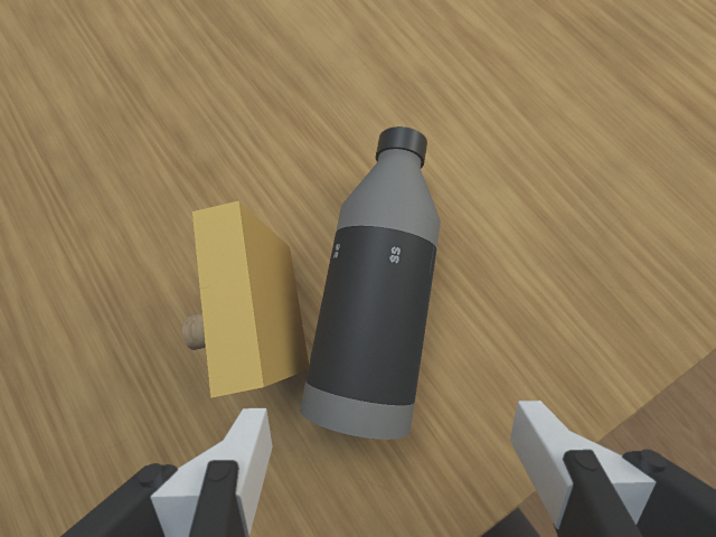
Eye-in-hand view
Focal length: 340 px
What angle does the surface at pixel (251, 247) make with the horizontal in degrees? 90
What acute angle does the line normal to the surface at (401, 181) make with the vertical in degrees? 29
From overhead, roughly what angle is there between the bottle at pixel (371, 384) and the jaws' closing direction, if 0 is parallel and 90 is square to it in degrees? 78
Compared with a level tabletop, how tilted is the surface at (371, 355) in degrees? 9
